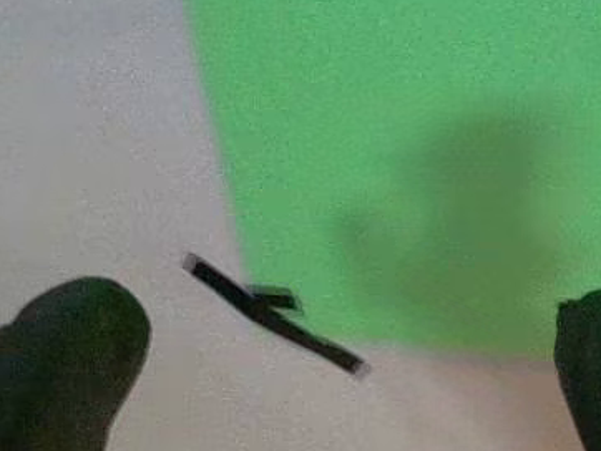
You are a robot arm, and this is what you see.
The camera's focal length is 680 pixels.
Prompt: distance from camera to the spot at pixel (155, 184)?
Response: 37.8 cm

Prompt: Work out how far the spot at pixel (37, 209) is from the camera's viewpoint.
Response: 42.0 cm

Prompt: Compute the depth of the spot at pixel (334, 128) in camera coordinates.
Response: 32.5 cm

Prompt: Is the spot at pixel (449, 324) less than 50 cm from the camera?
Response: yes

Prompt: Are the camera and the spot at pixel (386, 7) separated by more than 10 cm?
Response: yes

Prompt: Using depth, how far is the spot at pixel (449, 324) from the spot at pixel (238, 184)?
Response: 13.6 cm

